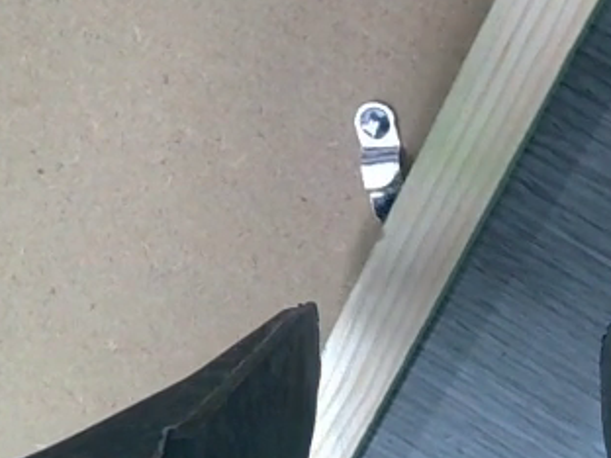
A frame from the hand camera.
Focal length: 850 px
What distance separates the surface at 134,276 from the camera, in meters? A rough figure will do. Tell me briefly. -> 0.19 meters.
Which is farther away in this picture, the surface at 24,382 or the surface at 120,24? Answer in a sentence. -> I think the surface at 24,382.
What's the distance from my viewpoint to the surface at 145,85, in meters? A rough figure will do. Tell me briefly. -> Close to 0.17 meters.
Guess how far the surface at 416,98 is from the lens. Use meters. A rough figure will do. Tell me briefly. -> Looks like 0.16 meters.
